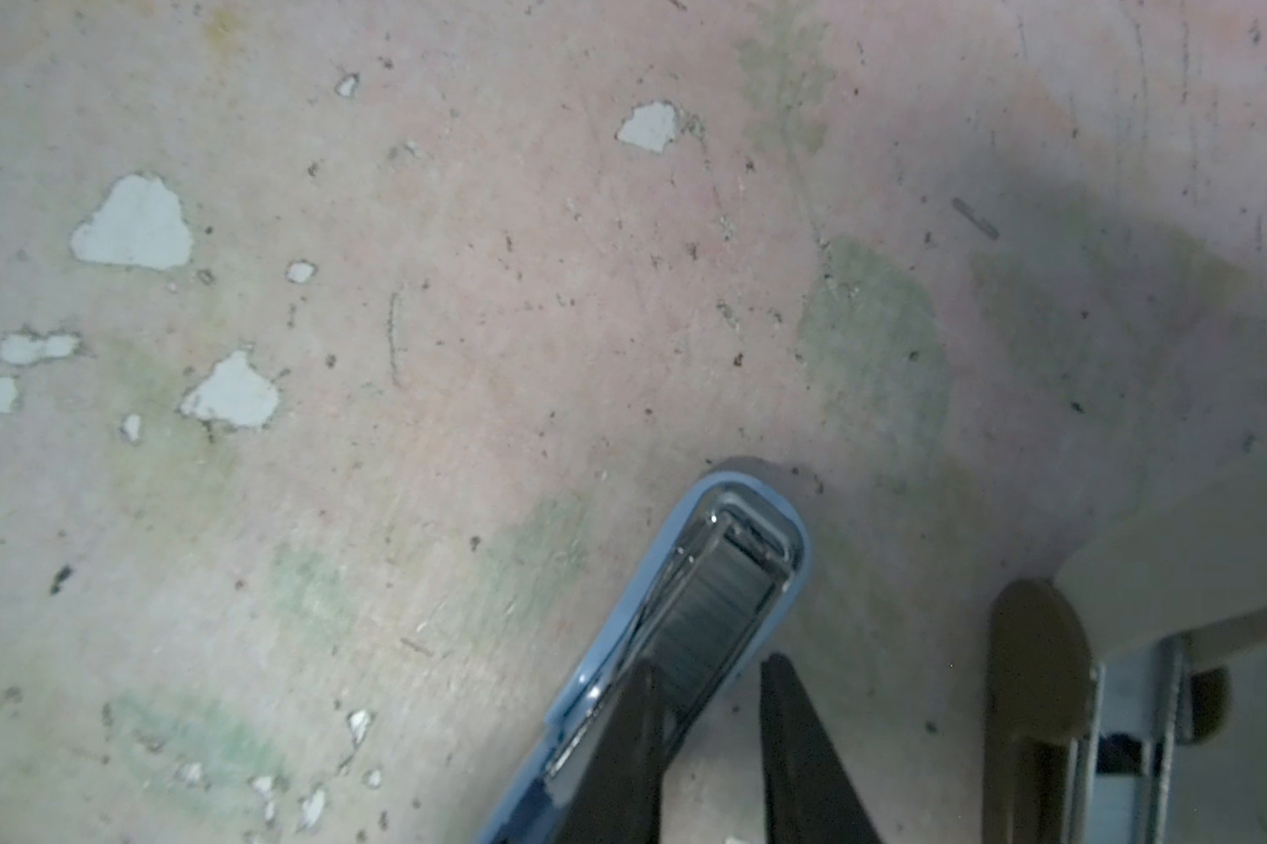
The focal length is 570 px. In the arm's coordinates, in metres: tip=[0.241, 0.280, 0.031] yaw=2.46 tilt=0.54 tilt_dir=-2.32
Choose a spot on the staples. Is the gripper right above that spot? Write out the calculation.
Staples: at (712, 612)
Spot straight below the gripper: (694, 645)
Offset right in the image ≈ 0.003 m
Offset up in the image ≈ 0.005 m
Image right, in the arm's axes = (cos(yaw), sin(yaw)) = (cos(2.46), sin(2.46)) = (-0.777, 0.630)
Image up, in the arm's axes = (-sin(yaw), cos(yaw)) = (-0.630, -0.777)
Move = offset right × image right + offset up × image up = 0.003 × (-0.777, 0.630) + 0.005 × (-0.630, -0.777) = (-0.005, -0.002) m
New position = tip + move = (0.241, 0.280) + (-0.005, -0.002) = (0.236, 0.278) m
Length of the move = √((-0.005)² + (-0.002)²) = 0.005 m
Lined up (within 0.02 m)? 0.005 < 0.02, so yes
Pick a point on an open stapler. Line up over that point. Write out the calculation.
Open stapler: at (735, 533)
Spot straight below the gripper: (694, 645)
Offset right in the image ≈ 0.008 m
Offset up in the image ≈ 0.020 m
Image right, in the arm's axes = (cos(yaw), sin(yaw)) = (cos(2.46), sin(2.46)) = (-0.777, 0.630)
Image up, in the arm's axes = (-sin(yaw), cos(yaw)) = (-0.630, -0.777)
Move = offset right × image right + offset up × image up = 0.008 × (-0.777, 0.630) + 0.020 × (-0.630, -0.777) = (-0.019, -0.010) m
New position = tip + move = (0.241, 0.280) + (-0.019, -0.010) = (0.222, 0.270) m
Length of the move = √((-0.019)² + (-0.010)²) = 0.021 m
Lined up before moving (within 0.02 m)? 0.021 ≥ 0.02, so no
